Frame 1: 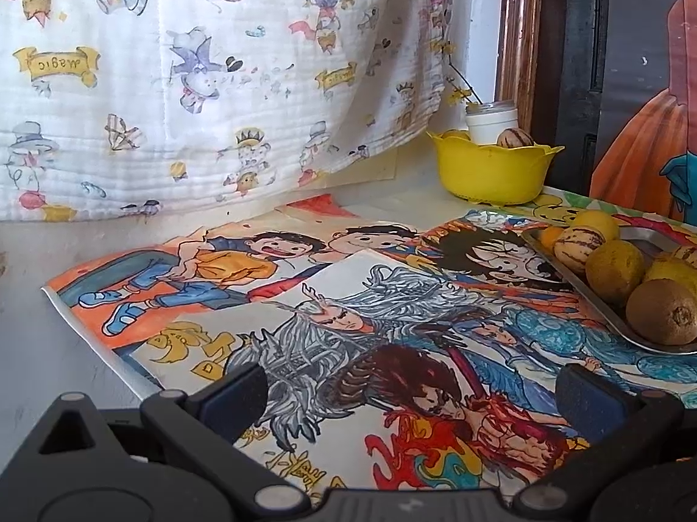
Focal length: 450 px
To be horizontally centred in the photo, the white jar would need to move left.
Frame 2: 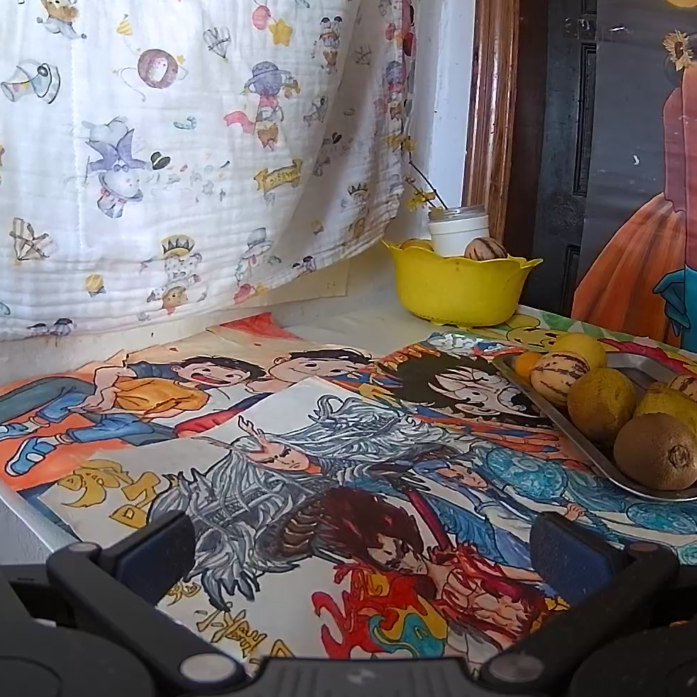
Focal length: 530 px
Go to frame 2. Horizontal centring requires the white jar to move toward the left.
